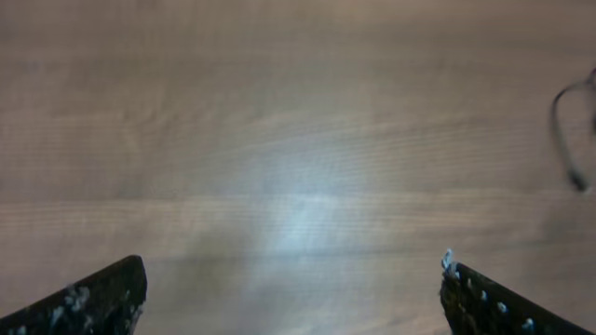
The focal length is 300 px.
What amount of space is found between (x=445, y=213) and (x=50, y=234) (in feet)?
1.69

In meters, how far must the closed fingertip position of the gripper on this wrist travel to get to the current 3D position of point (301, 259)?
0.31

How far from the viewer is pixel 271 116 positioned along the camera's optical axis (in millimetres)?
439

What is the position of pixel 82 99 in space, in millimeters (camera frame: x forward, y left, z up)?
(408, 295, 94)

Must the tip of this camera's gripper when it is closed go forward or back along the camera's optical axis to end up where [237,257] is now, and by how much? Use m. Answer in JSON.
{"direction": "forward", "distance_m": 0.286}

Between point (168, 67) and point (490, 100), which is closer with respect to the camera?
point (168, 67)

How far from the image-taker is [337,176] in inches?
16.86

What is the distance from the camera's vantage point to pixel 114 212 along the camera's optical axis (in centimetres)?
37.6

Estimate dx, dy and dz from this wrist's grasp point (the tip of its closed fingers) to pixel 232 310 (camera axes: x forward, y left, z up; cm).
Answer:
(26.9, 8.0, -13.9)

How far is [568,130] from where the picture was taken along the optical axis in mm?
505

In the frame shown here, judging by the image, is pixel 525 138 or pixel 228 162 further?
pixel 525 138

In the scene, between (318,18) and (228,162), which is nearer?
(228,162)

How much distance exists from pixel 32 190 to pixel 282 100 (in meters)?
0.34

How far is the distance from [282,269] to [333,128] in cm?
21.0

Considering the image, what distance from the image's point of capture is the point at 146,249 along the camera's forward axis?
36.9cm

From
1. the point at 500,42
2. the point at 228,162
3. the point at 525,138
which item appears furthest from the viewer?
the point at 500,42

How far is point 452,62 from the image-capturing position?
0.51 m

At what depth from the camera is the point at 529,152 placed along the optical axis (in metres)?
0.48

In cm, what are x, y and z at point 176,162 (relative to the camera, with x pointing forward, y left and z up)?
(40.3, 16.4, 0.7)

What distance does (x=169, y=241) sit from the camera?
375 millimetres

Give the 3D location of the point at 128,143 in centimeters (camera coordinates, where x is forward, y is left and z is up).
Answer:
(40.1, 22.8, 3.2)

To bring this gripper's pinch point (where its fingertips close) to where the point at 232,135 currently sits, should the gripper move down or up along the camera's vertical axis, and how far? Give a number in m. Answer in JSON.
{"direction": "up", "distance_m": 0.079}

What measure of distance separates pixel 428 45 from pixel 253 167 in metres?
0.36

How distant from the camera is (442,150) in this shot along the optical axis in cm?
46.2

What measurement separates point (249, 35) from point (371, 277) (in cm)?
39.8

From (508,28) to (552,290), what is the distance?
0.45 metres

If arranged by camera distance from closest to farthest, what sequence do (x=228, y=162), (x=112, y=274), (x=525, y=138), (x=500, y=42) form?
(x=112, y=274) → (x=228, y=162) → (x=525, y=138) → (x=500, y=42)
